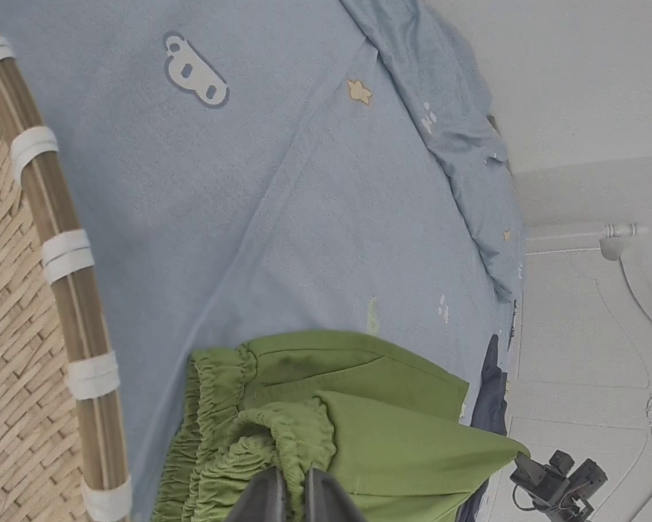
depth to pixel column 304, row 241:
21 cm
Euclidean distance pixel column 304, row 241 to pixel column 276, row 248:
3 cm
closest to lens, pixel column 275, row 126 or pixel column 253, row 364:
Pixel column 253, row 364
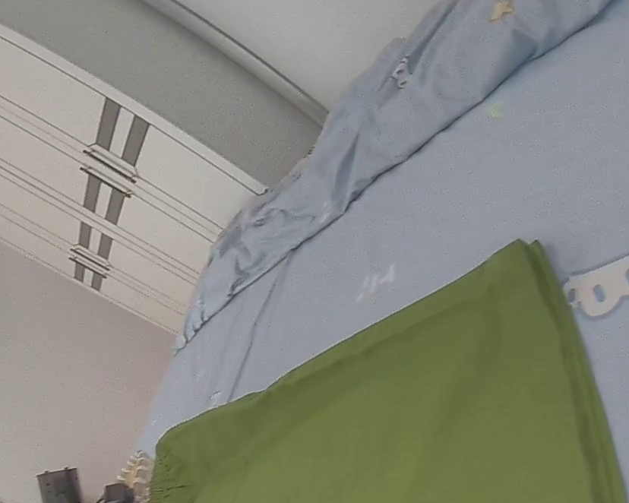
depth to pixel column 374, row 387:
26 cm
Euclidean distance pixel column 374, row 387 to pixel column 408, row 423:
5 cm
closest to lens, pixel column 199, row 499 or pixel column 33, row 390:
Pixel column 199, row 499
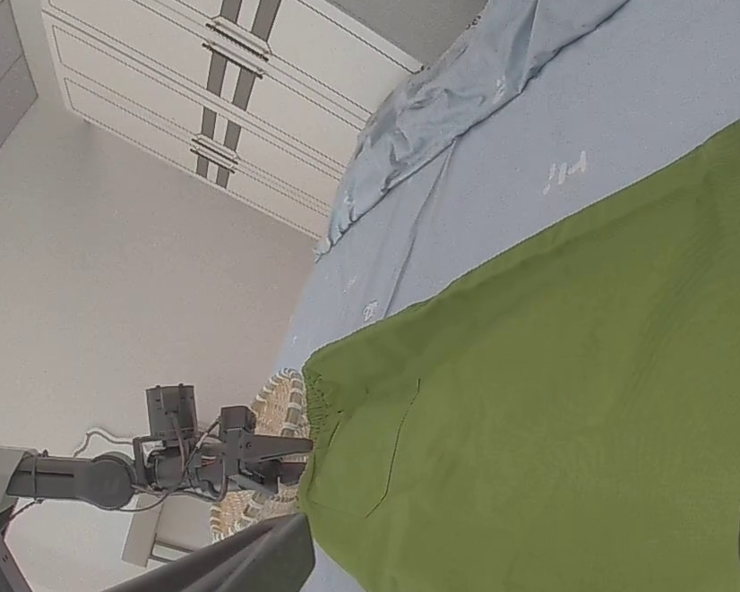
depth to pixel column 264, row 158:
217 cm
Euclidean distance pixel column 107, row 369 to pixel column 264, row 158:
171 cm
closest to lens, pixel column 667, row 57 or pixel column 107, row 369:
Pixel column 667, row 57
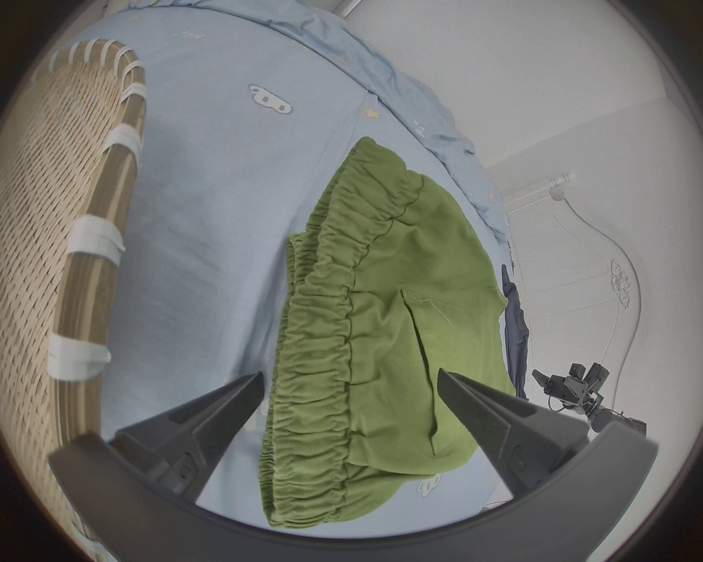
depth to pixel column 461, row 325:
18 cm
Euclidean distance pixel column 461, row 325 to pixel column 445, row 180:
38 cm
